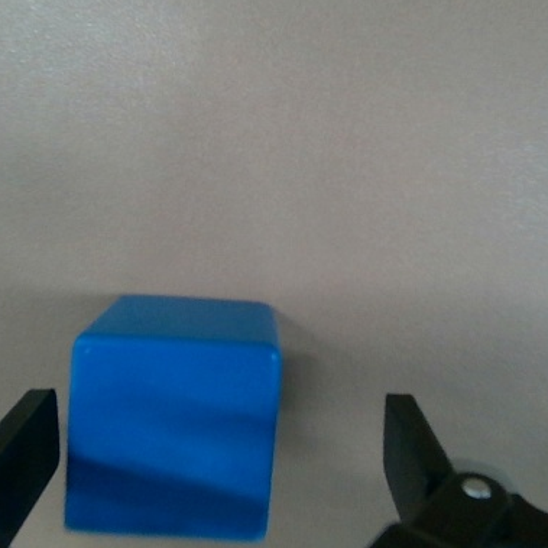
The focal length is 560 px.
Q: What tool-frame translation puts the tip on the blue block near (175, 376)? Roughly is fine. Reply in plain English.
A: My fingers reach the blue block near (175, 376) once I move 10 millimeters left, 22 millimeters up and 28 millimeters back.
